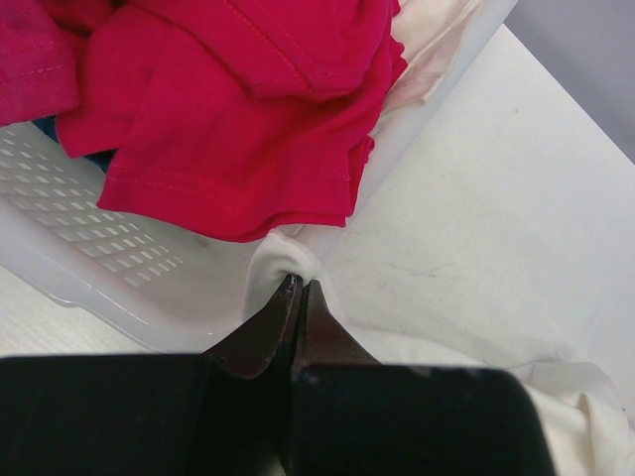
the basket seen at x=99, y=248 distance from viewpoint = 0.16 metres.
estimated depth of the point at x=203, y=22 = 0.14 metres.
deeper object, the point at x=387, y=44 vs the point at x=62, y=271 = The point at x=387, y=44.
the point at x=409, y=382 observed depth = 0.03 metres.
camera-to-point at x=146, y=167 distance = 0.16 metres.
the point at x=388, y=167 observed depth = 0.17 metres.
